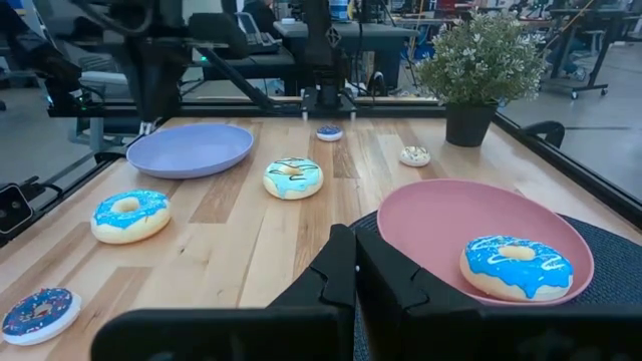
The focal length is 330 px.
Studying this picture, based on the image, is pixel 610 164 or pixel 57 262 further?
pixel 610 164

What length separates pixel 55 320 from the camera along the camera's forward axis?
245 millimetres

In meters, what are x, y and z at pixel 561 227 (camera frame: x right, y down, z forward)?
(0.243, 0.046, 0.328)

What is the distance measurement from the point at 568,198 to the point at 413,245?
26.5cm

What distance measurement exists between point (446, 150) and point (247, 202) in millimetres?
359

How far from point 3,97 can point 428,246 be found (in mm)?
5320

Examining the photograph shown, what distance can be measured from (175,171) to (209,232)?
136mm

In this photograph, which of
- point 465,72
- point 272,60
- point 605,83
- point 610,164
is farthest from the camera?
point 605,83

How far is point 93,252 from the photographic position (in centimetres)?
33.5

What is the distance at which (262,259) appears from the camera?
32.8 centimetres

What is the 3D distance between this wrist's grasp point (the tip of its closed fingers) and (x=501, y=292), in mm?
201

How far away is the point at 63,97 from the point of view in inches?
28.26

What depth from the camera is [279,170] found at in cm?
43.5

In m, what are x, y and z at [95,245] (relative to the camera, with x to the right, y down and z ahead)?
(-0.243, 0.068, 0.345)

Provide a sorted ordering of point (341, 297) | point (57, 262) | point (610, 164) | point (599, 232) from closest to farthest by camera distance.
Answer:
point (341, 297) → point (57, 262) → point (599, 232) → point (610, 164)

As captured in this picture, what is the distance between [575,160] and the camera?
501mm

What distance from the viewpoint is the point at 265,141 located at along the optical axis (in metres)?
0.602

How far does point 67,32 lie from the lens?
30.6cm

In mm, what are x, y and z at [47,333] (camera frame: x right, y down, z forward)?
(-205, 113, 240)

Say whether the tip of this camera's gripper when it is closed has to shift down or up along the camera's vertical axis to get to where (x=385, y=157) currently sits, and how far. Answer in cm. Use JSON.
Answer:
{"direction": "up", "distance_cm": 5.9}

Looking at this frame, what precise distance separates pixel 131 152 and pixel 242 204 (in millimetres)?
222

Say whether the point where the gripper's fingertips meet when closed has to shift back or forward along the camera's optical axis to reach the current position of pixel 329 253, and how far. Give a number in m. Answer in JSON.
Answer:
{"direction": "back", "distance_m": 0.026}

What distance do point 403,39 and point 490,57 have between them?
0.681 meters

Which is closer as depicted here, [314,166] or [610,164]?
[314,166]

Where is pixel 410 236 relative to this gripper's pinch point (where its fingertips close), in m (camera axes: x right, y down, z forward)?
(0.082, 0.039, 0.233)

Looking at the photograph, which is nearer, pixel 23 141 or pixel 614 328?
pixel 614 328

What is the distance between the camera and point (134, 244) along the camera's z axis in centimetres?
34.7
